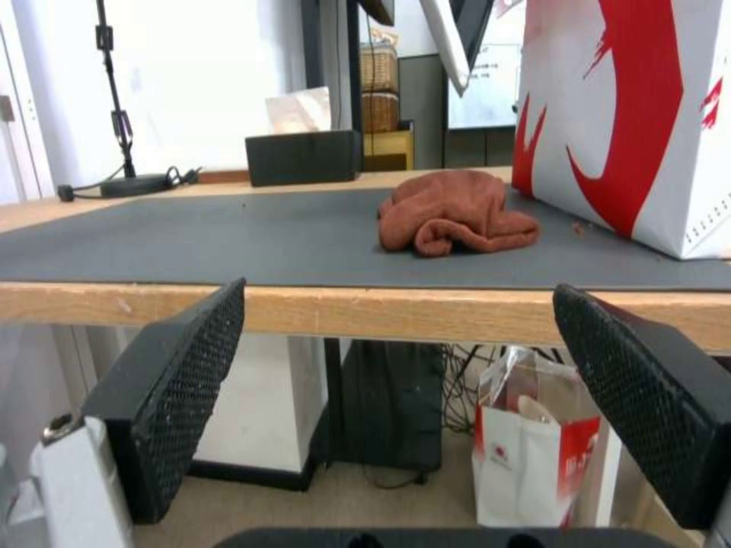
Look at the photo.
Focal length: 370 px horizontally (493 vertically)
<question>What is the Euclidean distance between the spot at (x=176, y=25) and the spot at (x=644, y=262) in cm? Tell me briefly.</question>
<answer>Around 119.8 centimetres, point to point.</answer>
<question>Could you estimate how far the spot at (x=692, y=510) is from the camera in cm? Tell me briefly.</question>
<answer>Approximately 7.6 centimetres.</answer>
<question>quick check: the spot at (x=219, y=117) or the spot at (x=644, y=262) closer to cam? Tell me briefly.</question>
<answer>Should be the spot at (x=644, y=262).</answer>
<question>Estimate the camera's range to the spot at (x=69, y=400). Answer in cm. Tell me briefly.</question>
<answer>Roughly 107.3 centimetres.</answer>
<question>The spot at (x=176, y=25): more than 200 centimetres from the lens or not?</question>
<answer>no</answer>
